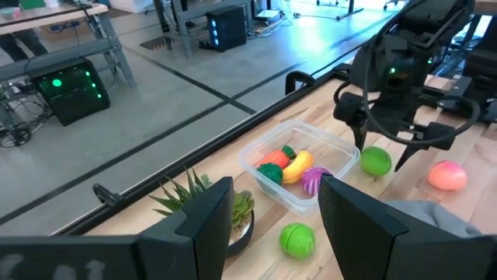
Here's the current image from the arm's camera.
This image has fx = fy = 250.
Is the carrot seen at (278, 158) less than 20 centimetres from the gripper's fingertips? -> nope
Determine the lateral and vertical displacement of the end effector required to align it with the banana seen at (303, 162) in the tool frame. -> right by 8.8 centimetres and down by 14.5 centimetres
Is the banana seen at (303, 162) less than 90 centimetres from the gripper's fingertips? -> yep
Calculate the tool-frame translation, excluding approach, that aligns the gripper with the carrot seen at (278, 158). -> right by 4.2 centimetres and down by 14.1 centimetres
